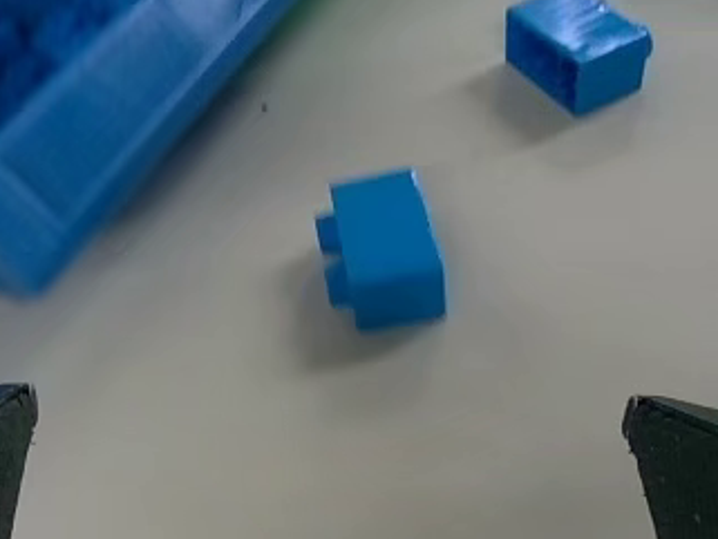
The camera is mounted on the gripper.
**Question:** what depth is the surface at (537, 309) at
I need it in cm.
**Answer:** roughly 19.5 cm

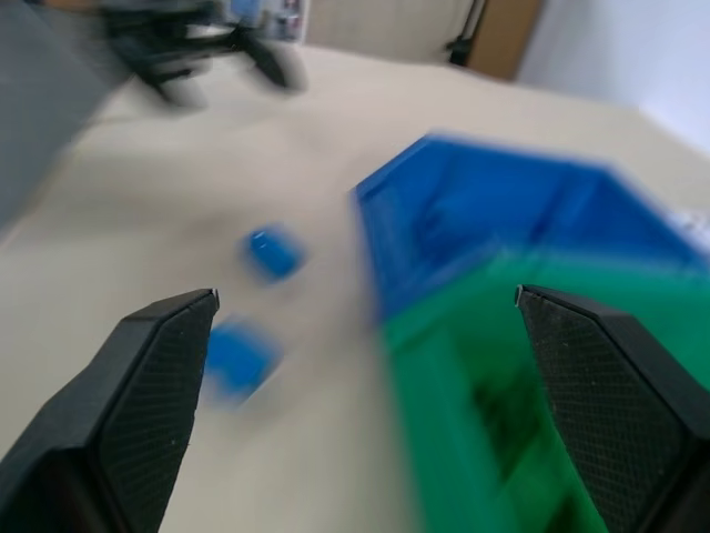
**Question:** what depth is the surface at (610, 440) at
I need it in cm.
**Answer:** roughly 6.8 cm

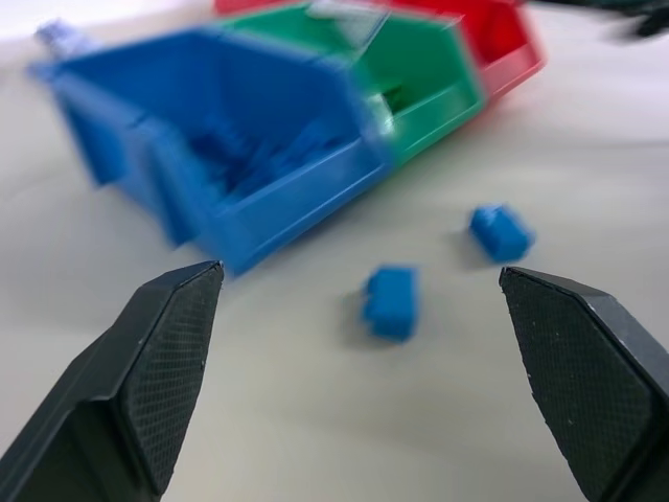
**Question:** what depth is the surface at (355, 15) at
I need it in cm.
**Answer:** roughly 35.0 cm

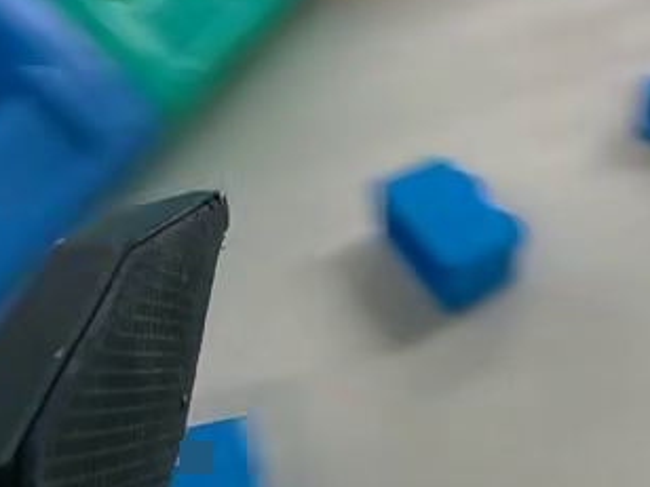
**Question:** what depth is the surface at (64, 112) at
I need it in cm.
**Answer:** roughly 18.8 cm

